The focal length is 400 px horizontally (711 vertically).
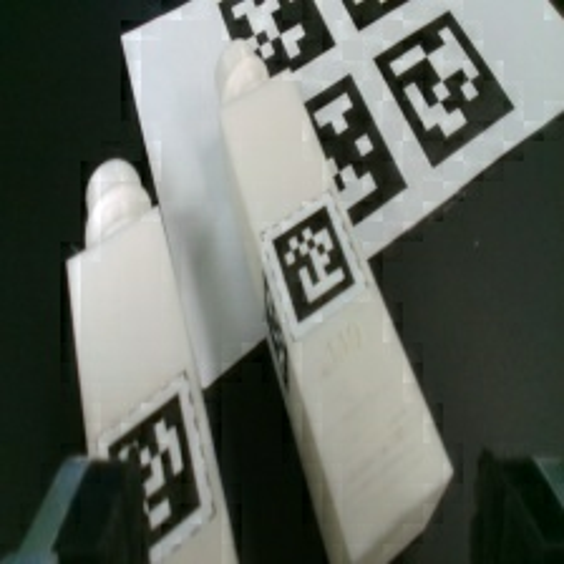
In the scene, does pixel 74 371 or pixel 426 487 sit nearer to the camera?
pixel 426 487

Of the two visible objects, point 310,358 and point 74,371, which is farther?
point 74,371

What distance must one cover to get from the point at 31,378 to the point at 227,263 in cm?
7.6

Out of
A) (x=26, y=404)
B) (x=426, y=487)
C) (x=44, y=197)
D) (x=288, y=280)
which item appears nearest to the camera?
(x=426, y=487)

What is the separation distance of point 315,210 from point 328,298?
0.80 inches

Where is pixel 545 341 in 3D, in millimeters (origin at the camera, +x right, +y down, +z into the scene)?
(95, 13, 147)

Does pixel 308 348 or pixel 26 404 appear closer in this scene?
pixel 308 348

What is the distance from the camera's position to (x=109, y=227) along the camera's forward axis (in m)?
0.137

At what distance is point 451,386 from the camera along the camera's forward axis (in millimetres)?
142

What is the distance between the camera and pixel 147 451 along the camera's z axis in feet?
0.348

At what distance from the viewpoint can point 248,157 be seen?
0.141 m

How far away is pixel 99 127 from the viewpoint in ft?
0.624

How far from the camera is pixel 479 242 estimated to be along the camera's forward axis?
0.163 meters

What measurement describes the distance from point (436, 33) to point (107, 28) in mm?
174

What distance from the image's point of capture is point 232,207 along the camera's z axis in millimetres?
172

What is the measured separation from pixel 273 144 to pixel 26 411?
0.342 ft

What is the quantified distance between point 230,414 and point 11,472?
7.6cm

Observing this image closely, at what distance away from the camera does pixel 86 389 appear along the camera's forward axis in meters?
0.113

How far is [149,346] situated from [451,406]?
0.334ft

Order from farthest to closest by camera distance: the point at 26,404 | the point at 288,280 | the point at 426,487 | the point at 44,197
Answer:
the point at 44,197 → the point at 26,404 → the point at 288,280 → the point at 426,487

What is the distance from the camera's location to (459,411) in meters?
0.139

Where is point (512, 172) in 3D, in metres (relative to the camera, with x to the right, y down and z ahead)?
(0.099, -0.026, 0.174)

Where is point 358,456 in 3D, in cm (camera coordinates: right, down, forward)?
(1.9, 2.6, 10.4)
